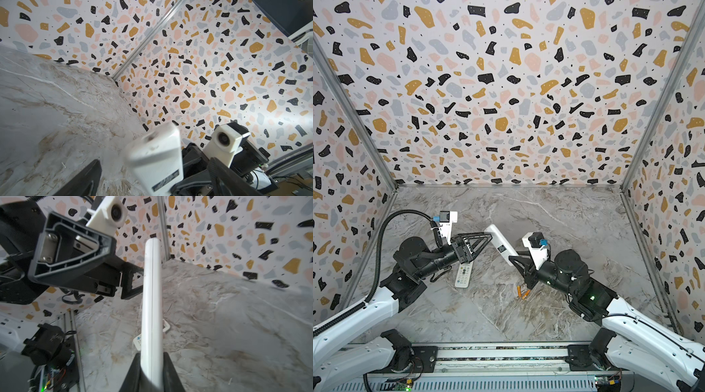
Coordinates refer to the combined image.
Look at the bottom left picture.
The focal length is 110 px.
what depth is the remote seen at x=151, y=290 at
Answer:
~3.4 inches.
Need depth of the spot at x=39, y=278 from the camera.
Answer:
~3.9 inches.
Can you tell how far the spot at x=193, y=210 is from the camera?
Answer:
~23.7 inches.
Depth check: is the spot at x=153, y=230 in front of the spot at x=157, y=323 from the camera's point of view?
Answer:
No.
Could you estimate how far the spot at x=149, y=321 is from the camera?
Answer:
~3.1 inches.
